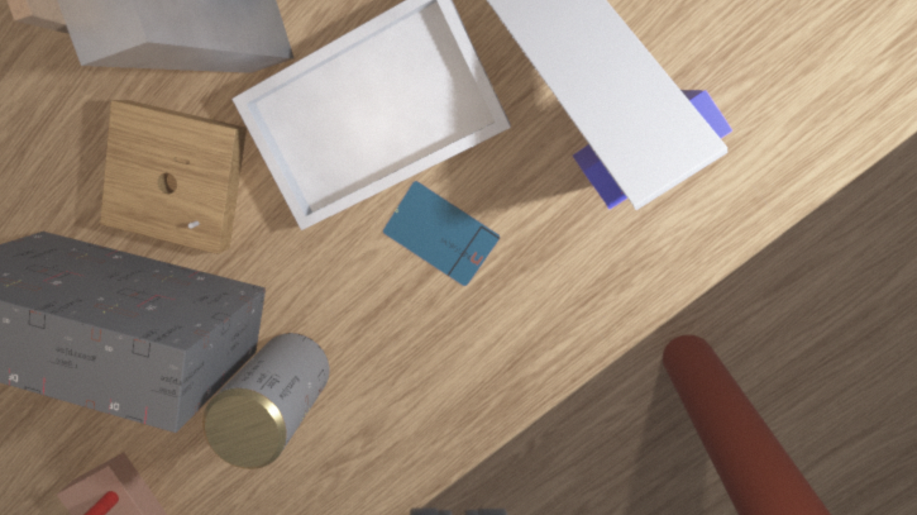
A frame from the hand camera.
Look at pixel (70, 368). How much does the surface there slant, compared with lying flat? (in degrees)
0
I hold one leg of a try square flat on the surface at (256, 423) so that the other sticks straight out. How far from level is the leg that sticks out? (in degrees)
90
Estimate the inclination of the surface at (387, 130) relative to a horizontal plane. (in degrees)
0
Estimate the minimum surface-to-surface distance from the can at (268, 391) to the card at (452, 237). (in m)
0.119
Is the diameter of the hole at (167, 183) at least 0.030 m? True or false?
false
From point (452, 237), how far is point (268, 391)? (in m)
0.192
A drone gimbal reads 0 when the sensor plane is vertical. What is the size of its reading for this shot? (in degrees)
74
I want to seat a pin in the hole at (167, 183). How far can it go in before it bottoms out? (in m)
0.016
